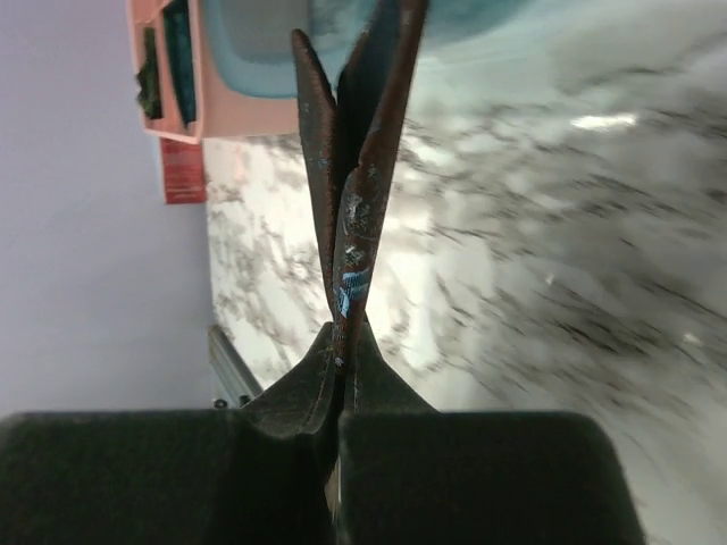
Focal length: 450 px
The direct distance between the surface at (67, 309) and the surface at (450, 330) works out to 25 in.
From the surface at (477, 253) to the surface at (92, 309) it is 26 in.
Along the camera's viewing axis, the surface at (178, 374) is 30 in out.
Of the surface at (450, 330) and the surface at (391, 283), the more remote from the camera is the surface at (391, 283).
